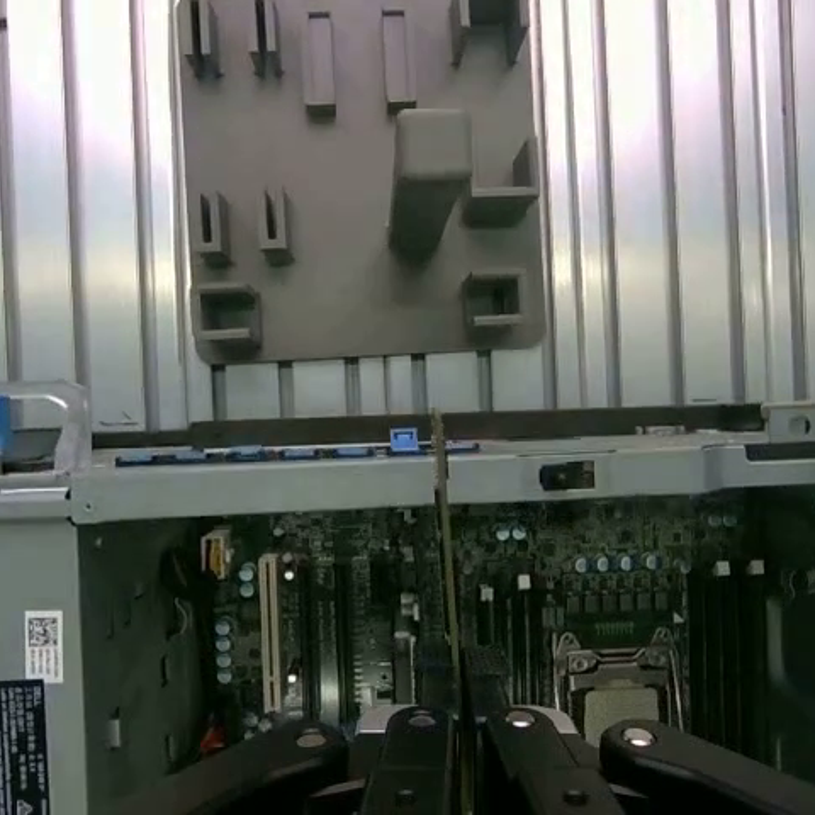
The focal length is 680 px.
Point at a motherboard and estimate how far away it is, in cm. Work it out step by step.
Pixel: (596, 607)
Opposite edges: (213, 624), (763, 624)
Apparent size = 763 - 213 = 550 px
Actual size ≈ 31.9 cm
Depth = focal length * actual size / apparent size = 680 * 31.9 / 550 = 39.4 cm
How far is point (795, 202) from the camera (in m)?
0.418
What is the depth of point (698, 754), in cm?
10.3
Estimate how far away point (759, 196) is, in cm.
41.7
